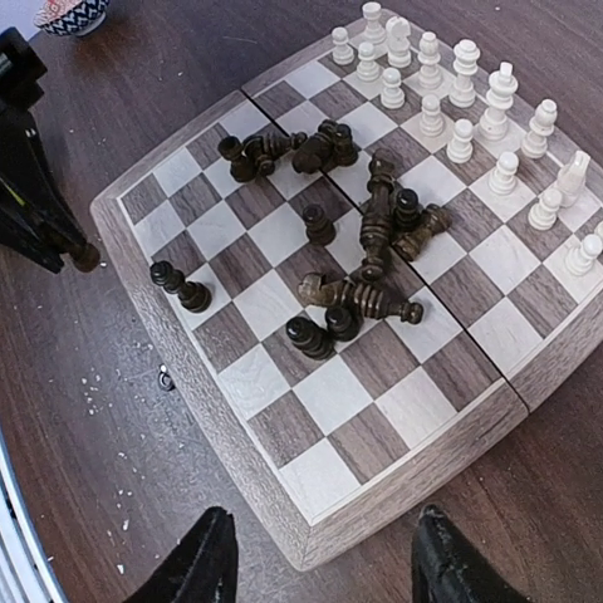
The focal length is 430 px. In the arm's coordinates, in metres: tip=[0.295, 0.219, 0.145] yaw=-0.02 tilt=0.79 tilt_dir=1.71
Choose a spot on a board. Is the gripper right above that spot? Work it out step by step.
Board: at (332, 445)
Where the gripper would land: (359, 488)
Error right in the image ≈ -0.012 m
Error up in the image ≈ 0.022 m
Image right, in the arm's axes = (cos(yaw), sin(yaw)) = (cos(-0.02), sin(-0.02)) = (1.000, -0.020)
Image up, in the arm's axes = (-sin(yaw), cos(yaw)) = (0.020, 1.000)
Move = error right · image right + error up · image up = -0.012 · (1.000, -0.020) + 0.022 · (0.020, 1.000) = (-0.012, 0.022) m
Goal = tip + move = (0.295, 0.219) + (-0.012, 0.022) = (0.283, 0.241) m
Distance to move = √((-0.012)² + 0.022²) = 0.025 m
Lined up (within 0.02 m)? 0.025 ≥ 0.02, so no
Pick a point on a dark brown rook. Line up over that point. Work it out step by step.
Dark brown rook: at (436, 220)
Where the gripper would land: (359, 488)
Error right in the image ≈ 0.047 m
Error up in the image ≈ 0.130 m
Image right, in the arm's axes = (cos(yaw), sin(yaw)) = (cos(-0.02), sin(-0.02)) = (1.000, -0.020)
Image up, in the arm's axes = (-sin(yaw), cos(yaw)) = (0.020, 1.000)
Move = error right · image right + error up · image up = 0.047 · (1.000, -0.020) + 0.130 · (0.020, 1.000) = (0.050, 0.129) m
Goal = tip + move = (0.295, 0.219) + (0.050, 0.129) = (0.345, 0.348) m
Distance to move = √(0.050² + 0.129²) = 0.138 m
Already lined up (within 0.02 m)? 0.138 ≥ 0.02, so no
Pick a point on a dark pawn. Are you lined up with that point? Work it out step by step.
Dark pawn: at (304, 333)
Where the gripper would land: (359, 488)
Error right in the image ≈ -0.020 m
Error up in the image ≈ 0.073 m
Image right, in the arm's axes = (cos(yaw), sin(yaw)) = (cos(-0.02), sin(-0.02)) = (1.000, -0.020)
Image up, in the arm's axes = (-sin(yaw), cos(yaw)) = (0.020, 1.000)
Move = error right · image right + error up · image up = -0.020 · (1.000, -0.020) + 0.073 · (0.020, 1.000) = (-0.019, 0.073) m
Goal = tip + move = (0.295, 0.219) + (-0.019, 0.073) = (0.276, 0.292) m
Distance to move = √((-0.019)² + 0.073²) = 0.075 m
Lined up (within 0.02 m)? 0.075 ≥ 0.02, so no
